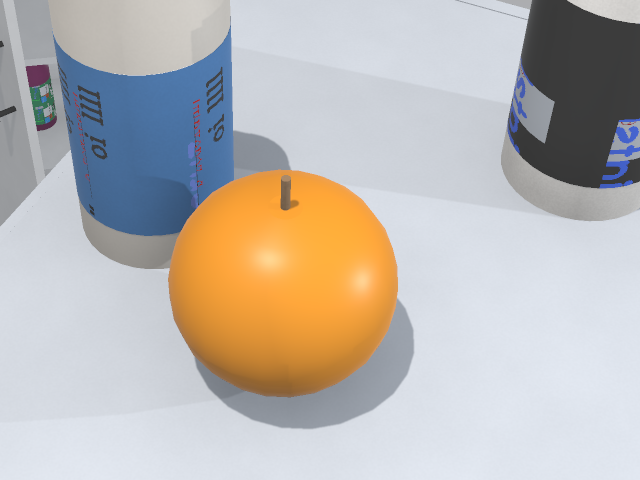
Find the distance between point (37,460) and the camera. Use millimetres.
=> Looks like 312 mm.
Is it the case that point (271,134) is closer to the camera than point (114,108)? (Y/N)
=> N
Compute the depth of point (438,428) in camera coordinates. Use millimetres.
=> The depth is 324 mm.
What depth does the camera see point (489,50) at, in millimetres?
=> The camera is 447 mm from point (489,50).
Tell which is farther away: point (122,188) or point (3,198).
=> Looks like point (3,198).
